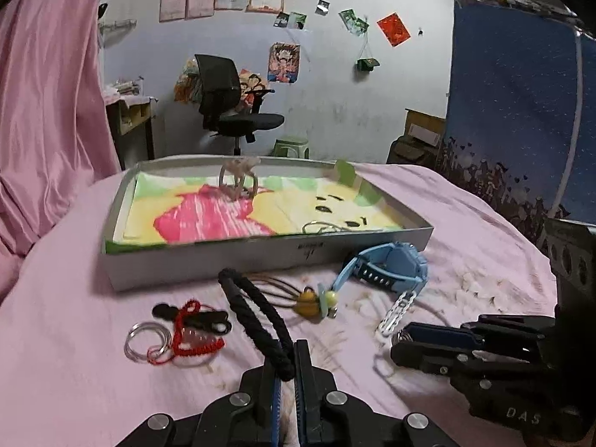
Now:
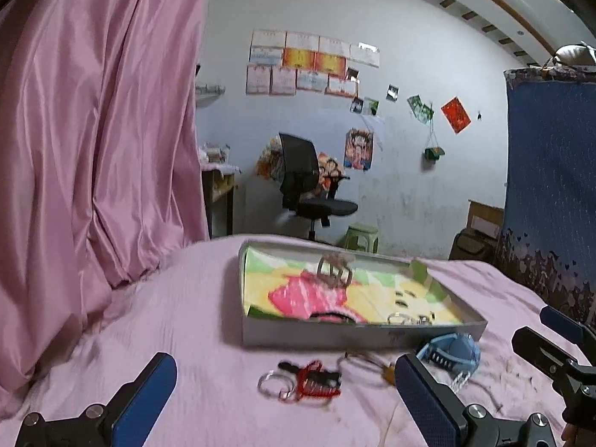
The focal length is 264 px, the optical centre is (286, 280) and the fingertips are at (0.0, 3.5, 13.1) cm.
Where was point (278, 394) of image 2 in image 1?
[146, 354]
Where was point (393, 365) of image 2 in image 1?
[309, 289]
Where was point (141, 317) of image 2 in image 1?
[20, 283]
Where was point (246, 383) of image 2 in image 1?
[111, 343]
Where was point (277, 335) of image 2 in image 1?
[150, 271]
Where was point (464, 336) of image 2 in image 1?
[404, 245]
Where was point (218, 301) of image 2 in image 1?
[97, 240]
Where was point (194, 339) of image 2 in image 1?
[59, 295]
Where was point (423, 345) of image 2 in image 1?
[350, 259]
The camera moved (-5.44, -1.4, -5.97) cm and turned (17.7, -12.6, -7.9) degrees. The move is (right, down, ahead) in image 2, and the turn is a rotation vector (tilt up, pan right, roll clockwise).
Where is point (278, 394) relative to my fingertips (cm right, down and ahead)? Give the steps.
Match in image 1: (146, 354)
Lens distortion: too large to triangulate
Estimated depth: about 19.2 cm
Right of the camera: about -0.6 cm
Down from the camera: about 8.9 cm
From the fingertips = (right, down, depth) - fingertips = (-0.6, 8.9, 19.2) - (0.0, 3.5, 13.1) = (-0.6, 5.4, 6.1) cm
Is that point where the fingertips would close? no
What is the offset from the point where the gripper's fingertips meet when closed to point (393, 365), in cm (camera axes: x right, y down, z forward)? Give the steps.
Match in image 1: (309, 289)
Lens distortion: too large to triangulate
Estimated depth: about 25.2 cm
Right of the camera: about 11.4 cm
Down from the camera: about 8.9 cm
From the fingertips = (right, down, depth) - fingertips = (11.4, 8.9, 25.2) - (0.0, 3.5, 13.1) = (11.4, 5.4, 12.1) cm
Is that point where the fingertips would close? no
